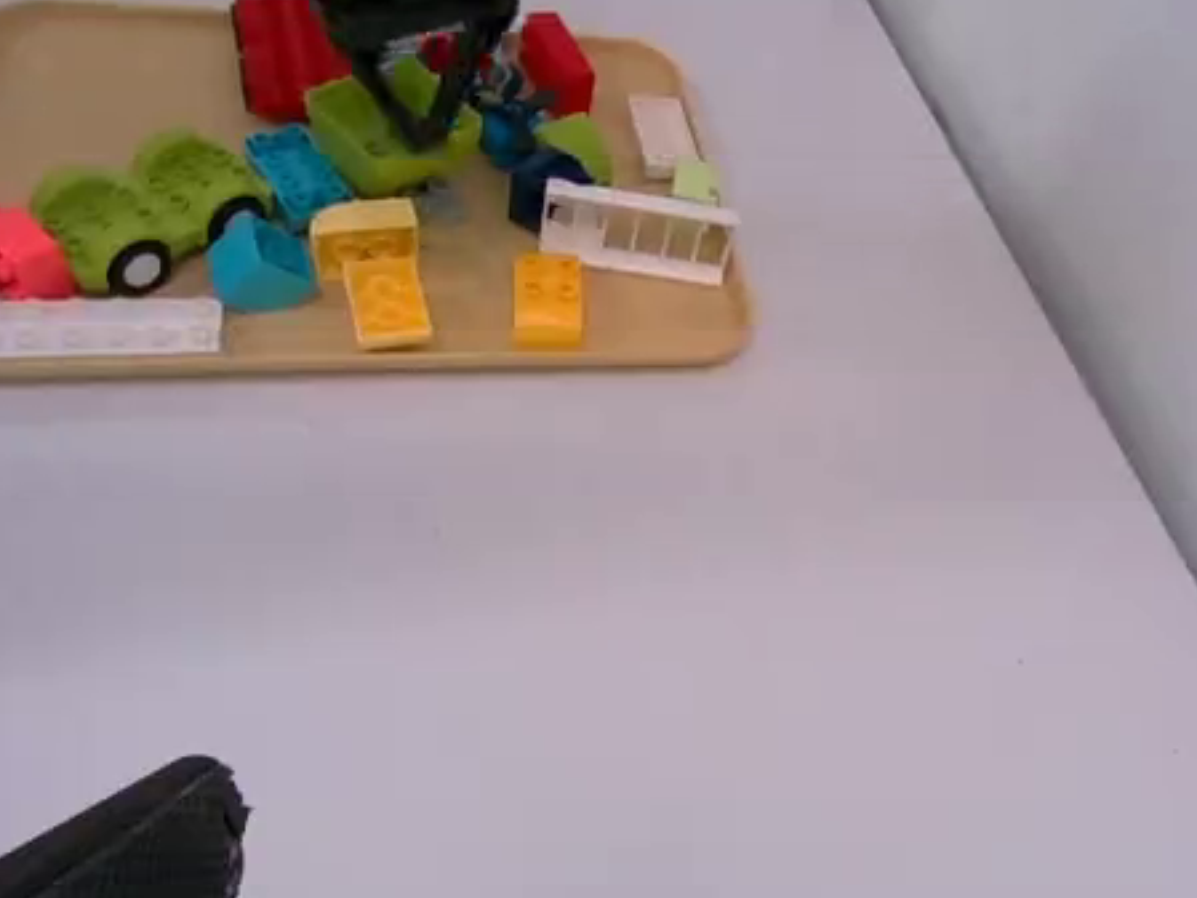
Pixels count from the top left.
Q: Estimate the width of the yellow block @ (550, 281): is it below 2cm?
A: nope
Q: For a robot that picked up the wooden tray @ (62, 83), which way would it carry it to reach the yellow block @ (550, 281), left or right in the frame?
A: right
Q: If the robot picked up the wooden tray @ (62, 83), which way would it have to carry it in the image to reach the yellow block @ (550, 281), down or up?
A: down
